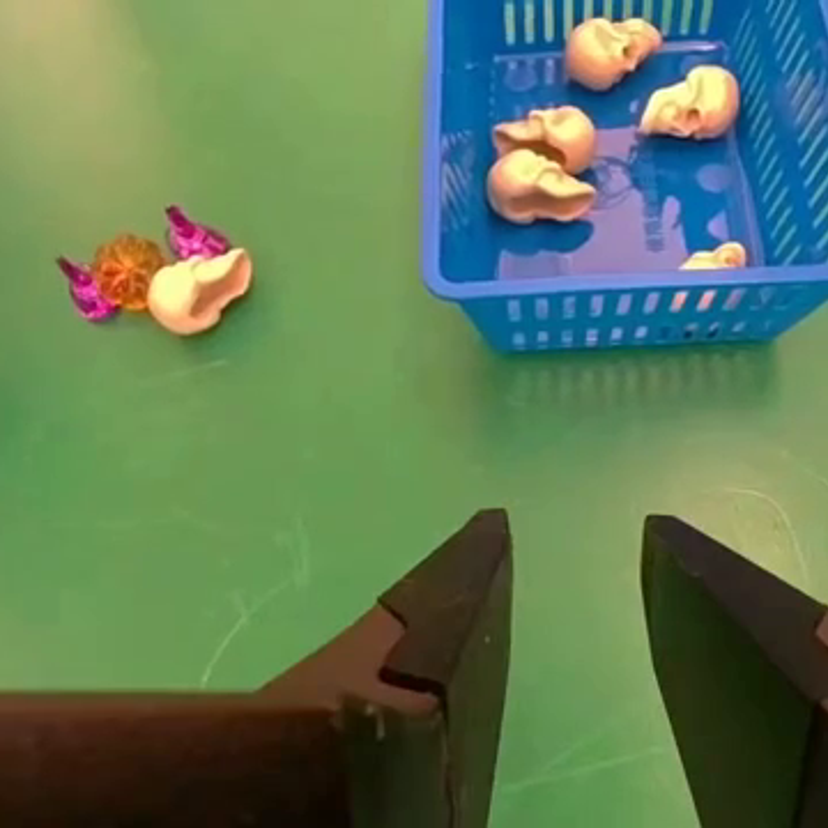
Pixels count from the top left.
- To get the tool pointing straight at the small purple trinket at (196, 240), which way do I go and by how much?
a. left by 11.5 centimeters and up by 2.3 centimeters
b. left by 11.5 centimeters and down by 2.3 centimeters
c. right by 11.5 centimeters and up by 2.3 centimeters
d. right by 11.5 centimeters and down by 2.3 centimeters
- a.
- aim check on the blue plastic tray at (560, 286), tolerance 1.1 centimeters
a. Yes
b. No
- b.
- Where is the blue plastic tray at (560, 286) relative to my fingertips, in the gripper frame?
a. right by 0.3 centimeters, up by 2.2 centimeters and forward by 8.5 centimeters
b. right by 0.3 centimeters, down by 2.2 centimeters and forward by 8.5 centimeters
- a.
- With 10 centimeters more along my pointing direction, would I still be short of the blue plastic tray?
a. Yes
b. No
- b.
